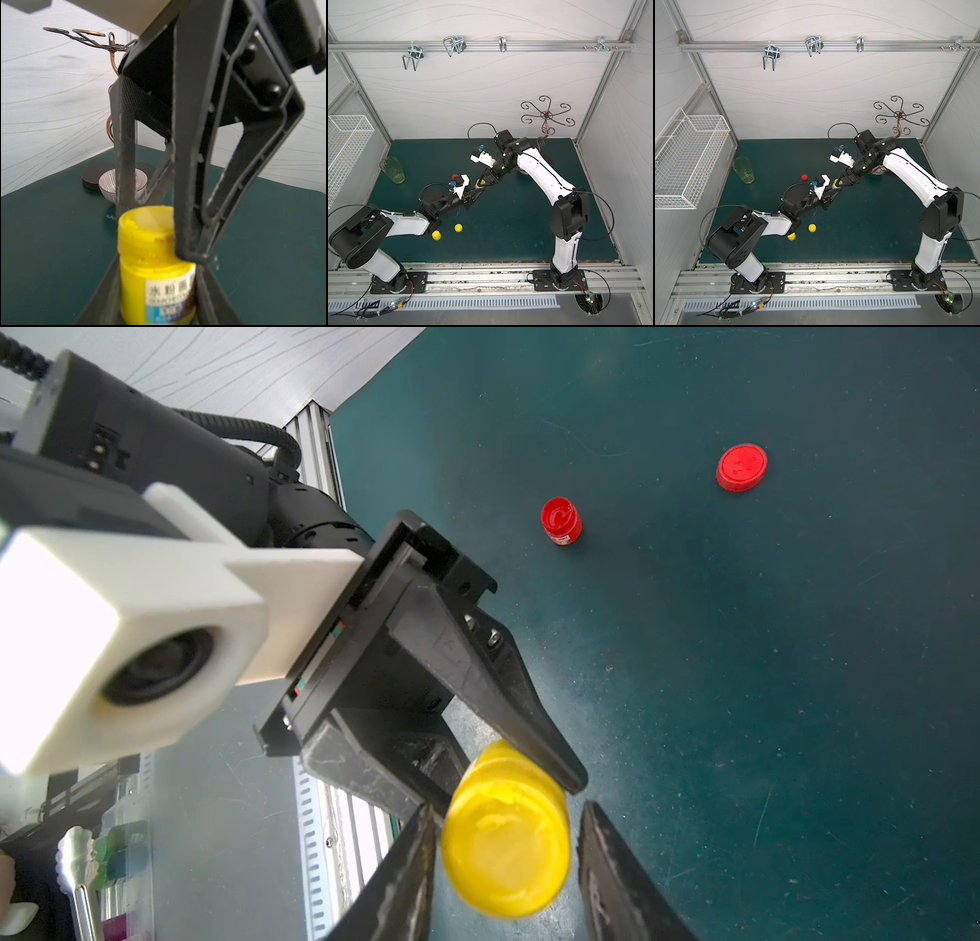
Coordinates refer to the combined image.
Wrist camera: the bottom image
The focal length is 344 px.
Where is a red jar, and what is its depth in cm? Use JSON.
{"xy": [560, 521], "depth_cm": 31.4}
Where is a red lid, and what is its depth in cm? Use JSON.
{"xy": [742, 468], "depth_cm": 28.0}
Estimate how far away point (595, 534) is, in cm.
33.4
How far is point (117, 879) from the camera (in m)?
0.55
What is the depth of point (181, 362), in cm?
46.6
